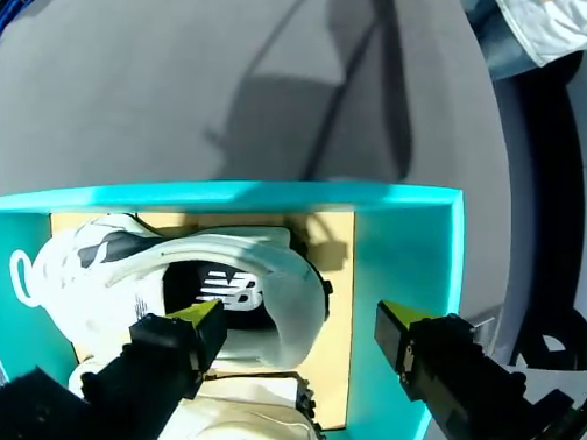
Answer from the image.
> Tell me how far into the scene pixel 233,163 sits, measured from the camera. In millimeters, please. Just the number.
221
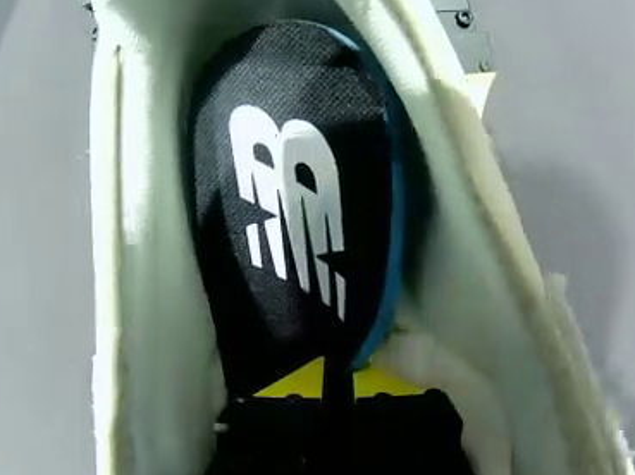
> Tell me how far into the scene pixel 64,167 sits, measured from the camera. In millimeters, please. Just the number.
156
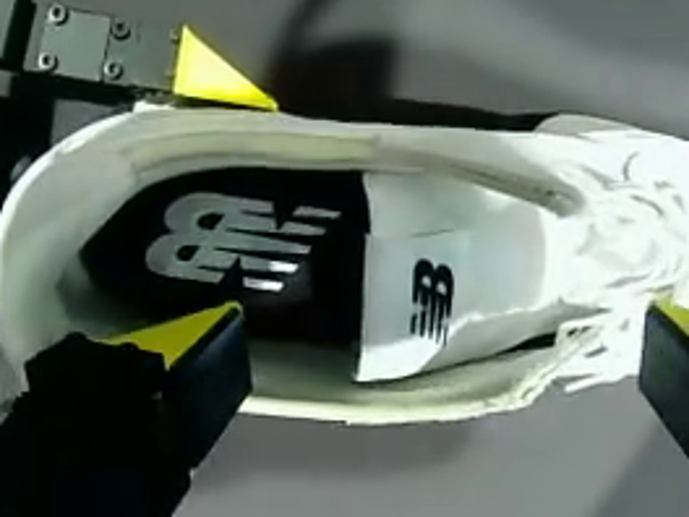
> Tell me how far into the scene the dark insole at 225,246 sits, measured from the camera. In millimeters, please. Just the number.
172
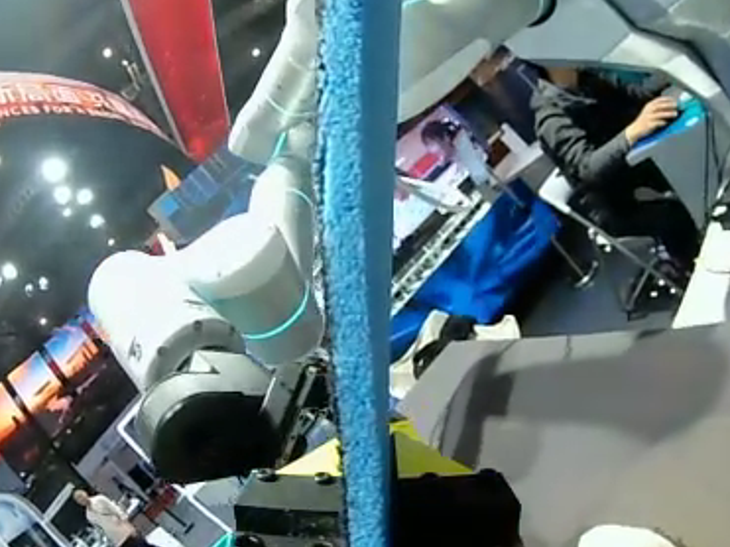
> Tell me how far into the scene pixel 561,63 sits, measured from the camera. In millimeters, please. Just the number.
493
